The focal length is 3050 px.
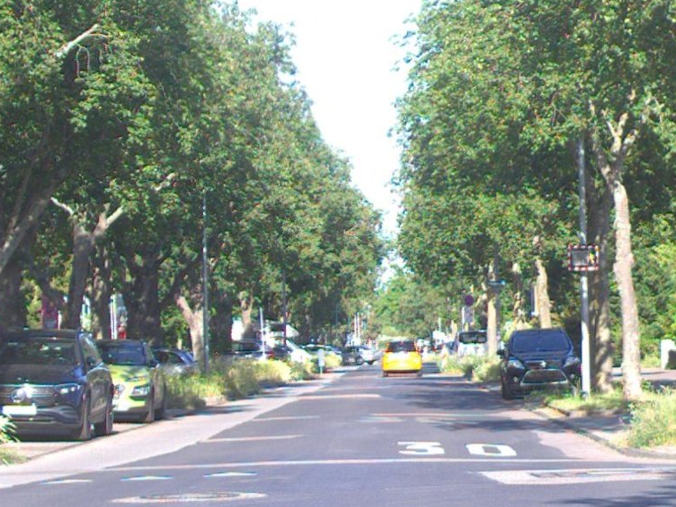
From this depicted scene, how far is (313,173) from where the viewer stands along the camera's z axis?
79.0m

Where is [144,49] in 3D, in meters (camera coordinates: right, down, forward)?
(-3.04, -3.20, 48.37)

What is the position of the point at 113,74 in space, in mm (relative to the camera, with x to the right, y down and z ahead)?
(-3547, -2808, 48475)

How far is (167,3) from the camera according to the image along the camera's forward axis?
2121 inches

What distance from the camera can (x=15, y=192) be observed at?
53915 mm

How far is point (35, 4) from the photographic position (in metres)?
45.6

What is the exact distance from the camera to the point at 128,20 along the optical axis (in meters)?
50.7

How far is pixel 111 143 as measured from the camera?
179ft

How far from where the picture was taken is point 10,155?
177 ft

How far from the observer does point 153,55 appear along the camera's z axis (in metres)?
48.4

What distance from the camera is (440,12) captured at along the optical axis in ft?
203
